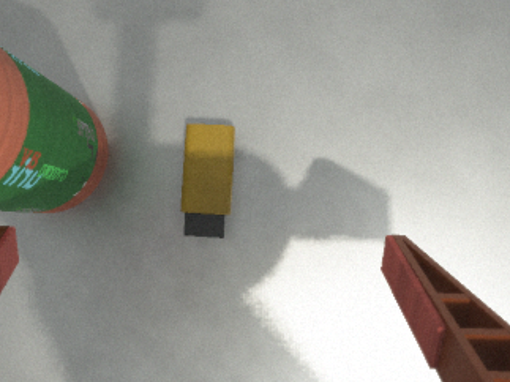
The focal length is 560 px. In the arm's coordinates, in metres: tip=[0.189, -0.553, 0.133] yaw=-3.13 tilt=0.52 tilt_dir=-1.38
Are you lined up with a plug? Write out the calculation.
Plug: pixel (207, 179)
Going straight down, the gripper lands at: (220, 241)
Gap right in the picture ≈ -0.005 m
Gap up in the picture ≈ 0.023 m
Picture right, in the arm's axes = (cos(yaw), sin(yaw)) = (cos(-3.13), sin(-3.13)) = (-1.000, -0.012)
Picture up, in the arm's axes = (-sin(yaw), cos(yaw)) = (0.012, -1.000)
Move = gap right × picture right + gap up × picture up = -0.005 × (-1.000, -0.012) + 0.023 × (0.012, -1.000) = (0.005, -0.023) m
Target = tip + move = (0.189, -0.553) + (0.005, -0.023) = (0.194, -0.576) m
Length of the move = √(0.005² + (-0.023)²) = 0.024 m
Lined up (within 0.02 m)? 0.024 ≥ 0.02, so no
